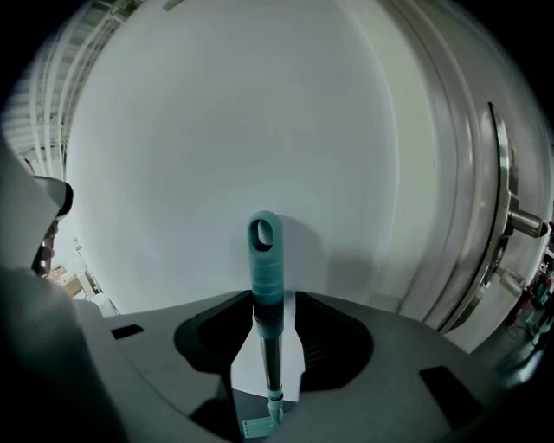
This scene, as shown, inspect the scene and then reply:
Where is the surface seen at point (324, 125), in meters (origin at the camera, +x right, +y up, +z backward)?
(0.029, 0.060, -0.066)

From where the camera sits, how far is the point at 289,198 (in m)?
0.082

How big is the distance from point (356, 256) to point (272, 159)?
0.288 feet

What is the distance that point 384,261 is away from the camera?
0.078 metres

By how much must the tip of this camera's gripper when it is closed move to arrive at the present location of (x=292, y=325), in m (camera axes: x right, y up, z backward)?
(0.022, -0.048, -0.004)

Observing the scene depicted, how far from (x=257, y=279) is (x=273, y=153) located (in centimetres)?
8.4

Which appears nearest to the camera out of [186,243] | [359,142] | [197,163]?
[359,142]

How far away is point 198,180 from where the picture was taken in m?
0.091

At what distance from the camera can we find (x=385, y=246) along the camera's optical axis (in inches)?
3.00

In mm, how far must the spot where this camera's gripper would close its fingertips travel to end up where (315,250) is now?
52

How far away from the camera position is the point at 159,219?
4.32 inches

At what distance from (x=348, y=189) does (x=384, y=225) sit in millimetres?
36

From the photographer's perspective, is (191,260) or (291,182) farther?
(191,260)

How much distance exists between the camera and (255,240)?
8.8cm

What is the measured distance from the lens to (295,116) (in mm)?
67

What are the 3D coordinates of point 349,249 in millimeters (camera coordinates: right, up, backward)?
(50, -18, -83)

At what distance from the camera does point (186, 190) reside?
95 mm

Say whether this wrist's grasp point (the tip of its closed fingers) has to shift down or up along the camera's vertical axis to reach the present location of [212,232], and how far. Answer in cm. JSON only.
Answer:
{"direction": "up", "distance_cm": 4.6}

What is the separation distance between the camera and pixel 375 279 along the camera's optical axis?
0.083 meters

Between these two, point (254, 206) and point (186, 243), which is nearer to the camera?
point (254, 206)

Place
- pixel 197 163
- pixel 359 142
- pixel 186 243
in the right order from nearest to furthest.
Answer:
pixel 359 142 → pixel 197 163 → pixel 186 243

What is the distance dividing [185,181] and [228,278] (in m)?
0.092

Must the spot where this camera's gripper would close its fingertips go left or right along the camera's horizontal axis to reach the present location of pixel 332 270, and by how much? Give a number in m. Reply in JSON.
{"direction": "right", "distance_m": 0.048}

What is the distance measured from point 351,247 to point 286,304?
7.7 centimetres

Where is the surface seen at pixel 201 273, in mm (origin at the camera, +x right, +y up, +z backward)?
(-74, -49, -113)

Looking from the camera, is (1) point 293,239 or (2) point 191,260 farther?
(2) point 191,260

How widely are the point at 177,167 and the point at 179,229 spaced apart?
0.186 ft
